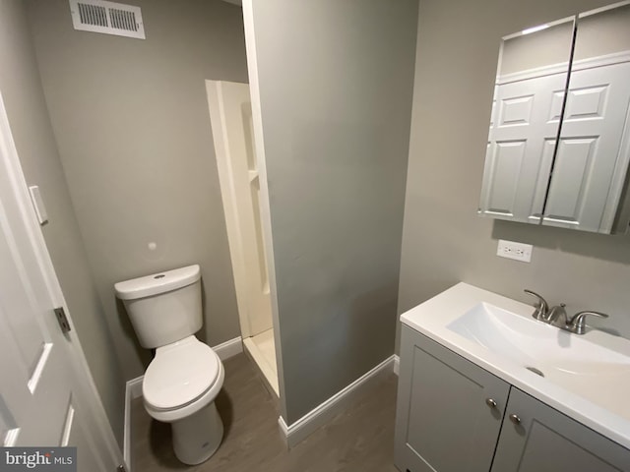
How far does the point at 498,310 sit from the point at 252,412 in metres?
1.49

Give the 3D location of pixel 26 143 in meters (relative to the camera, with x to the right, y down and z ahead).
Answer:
(-0.99, -0.32, 0.91)

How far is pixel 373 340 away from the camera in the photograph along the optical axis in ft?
5.63

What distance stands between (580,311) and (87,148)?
7.70 ft

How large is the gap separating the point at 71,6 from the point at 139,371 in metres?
2.02

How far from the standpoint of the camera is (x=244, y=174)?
1.85 m

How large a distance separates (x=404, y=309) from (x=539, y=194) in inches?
39.8

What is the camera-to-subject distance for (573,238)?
1028 mm

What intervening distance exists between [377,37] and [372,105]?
29 centimetres

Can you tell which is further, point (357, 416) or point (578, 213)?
point (357, 416)

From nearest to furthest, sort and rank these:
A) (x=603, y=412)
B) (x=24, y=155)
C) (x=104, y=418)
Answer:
(x=603, y=412), (x=24, y=155), (x=104, y=418)

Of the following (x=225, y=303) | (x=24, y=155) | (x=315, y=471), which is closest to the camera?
(x=24, y=155)

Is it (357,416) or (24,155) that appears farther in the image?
(357,416)

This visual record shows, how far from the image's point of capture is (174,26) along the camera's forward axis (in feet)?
4.76

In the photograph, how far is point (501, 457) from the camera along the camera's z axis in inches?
35.2

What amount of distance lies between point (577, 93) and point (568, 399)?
3.24 feet

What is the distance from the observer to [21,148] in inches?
34.0

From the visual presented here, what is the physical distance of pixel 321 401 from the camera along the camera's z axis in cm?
153

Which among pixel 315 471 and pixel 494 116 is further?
pixel 315 471

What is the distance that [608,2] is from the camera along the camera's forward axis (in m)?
0.86

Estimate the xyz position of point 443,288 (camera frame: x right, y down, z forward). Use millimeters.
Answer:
(728, 298, 1513)

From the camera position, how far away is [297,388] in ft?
4.57

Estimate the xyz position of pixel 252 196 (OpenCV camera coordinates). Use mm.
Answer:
(-450, -287, 1922)
